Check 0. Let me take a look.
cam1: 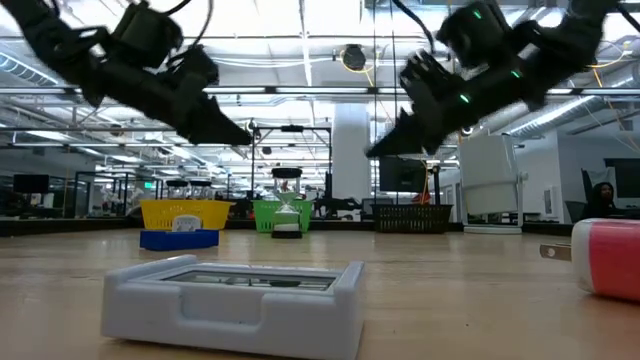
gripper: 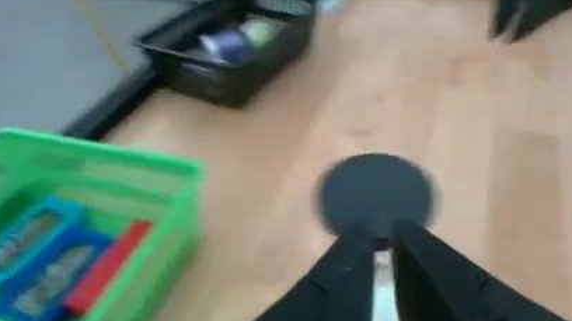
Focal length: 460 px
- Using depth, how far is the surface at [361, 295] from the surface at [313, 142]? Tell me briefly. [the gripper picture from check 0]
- Around 11.4 inches.
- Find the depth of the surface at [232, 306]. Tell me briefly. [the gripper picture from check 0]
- Somewhere near 10.0 inches.
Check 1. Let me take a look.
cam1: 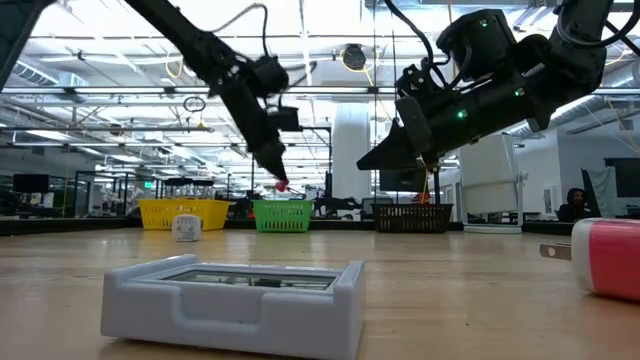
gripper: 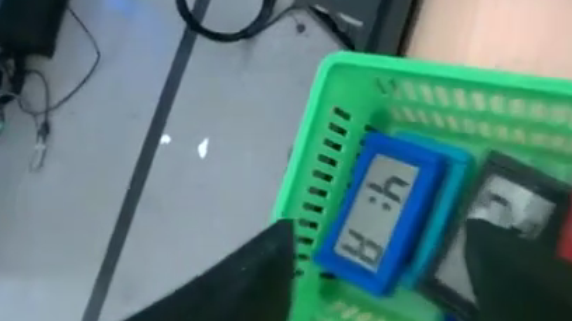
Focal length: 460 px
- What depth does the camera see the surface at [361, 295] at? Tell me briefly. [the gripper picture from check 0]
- Its depth is about 2.7 inches.
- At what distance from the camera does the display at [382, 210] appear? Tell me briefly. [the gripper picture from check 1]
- Roughly 7.1 inches from the viewpoint.
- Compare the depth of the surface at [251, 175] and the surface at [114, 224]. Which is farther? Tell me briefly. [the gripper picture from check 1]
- The surface at [114, 224] is further away.
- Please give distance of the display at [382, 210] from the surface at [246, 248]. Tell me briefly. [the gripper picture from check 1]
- Looks like 4.0 inches.
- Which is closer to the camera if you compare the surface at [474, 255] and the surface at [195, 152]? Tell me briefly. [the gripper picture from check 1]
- Closer: the surface at [474, 255]
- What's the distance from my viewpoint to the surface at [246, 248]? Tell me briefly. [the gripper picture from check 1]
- Looks like 3.5 inches.
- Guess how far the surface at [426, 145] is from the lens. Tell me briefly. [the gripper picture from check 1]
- The camera is 7.3 inches from the surface at [426, 145].
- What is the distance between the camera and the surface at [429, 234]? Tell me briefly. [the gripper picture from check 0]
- Roughly 3.6 inches from the viewpoint.
